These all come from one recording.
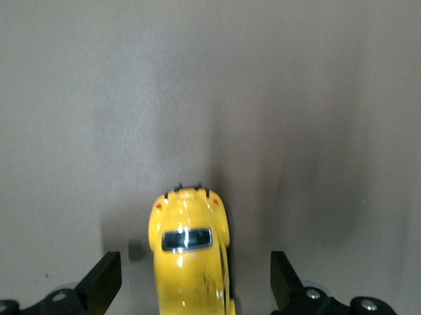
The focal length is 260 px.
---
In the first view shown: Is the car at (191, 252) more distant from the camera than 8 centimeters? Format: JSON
{"result": true}
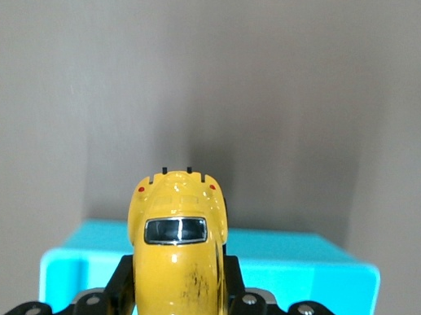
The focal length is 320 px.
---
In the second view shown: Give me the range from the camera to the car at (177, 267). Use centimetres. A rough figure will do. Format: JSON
{"result_cm": 13}
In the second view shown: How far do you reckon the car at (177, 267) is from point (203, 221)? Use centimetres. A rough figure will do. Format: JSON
{"result_cm": 2}
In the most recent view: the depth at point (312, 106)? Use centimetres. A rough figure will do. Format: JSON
{"result_cm": 38}
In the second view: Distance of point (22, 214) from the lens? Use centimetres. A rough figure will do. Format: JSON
{"result_cm": 35}
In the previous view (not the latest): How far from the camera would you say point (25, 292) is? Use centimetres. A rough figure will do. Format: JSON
{"result_cm": 17}
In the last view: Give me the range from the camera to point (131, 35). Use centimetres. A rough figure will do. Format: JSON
{"result_cm": 34}
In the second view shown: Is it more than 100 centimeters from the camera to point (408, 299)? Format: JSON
{"result": false}
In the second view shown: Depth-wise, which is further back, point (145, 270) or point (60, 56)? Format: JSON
{"result": "point (60, 56)"}
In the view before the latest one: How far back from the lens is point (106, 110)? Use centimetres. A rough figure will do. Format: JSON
{"result_cm": 15}
